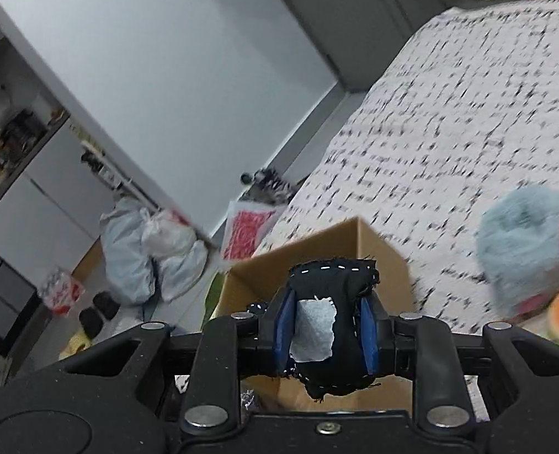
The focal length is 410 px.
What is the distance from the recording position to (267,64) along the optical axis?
5.226ft

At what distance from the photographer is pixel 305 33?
1.67 m

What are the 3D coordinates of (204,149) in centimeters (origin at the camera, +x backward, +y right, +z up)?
(-150.0, -28.2, 28.4)

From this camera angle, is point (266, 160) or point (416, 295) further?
point (266, 160)

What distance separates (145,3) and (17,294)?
237.0cm

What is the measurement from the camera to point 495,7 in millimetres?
581

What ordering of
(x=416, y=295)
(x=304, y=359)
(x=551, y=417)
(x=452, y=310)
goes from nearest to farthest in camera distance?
(x=551, y=417)
(x=304, y=359)
(x=452, y=310)
(x=416, y=295)

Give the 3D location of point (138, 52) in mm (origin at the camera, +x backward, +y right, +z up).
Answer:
(-1289, -505, 594)

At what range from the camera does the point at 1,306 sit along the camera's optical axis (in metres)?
2.53

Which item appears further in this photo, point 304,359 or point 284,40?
point 284,40

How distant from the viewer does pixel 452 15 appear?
0.67 metres

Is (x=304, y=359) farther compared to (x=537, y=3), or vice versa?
(x=537, y=3)

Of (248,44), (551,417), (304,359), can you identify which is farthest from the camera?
(248,44)

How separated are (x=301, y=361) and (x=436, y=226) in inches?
12.07

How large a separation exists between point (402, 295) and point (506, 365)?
0.27 m

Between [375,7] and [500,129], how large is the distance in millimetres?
1174

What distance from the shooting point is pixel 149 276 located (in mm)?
1553

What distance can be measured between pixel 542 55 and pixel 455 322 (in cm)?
38.7

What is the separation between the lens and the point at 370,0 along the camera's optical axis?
1326 millimetres

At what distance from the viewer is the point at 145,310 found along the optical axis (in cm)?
162.3

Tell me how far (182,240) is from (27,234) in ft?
4.53

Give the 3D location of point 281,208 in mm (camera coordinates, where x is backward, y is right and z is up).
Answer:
(-1325, 5, 60)

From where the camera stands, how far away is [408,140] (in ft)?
1.67
